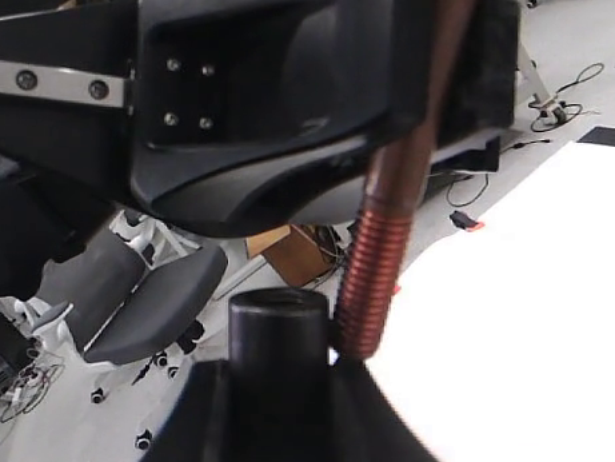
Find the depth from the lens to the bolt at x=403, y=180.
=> 0.11 m
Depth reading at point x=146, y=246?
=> 2.77 m
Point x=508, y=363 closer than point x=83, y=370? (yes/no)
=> Yes
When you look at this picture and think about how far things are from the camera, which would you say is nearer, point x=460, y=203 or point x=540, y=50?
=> Point x=460, y=203
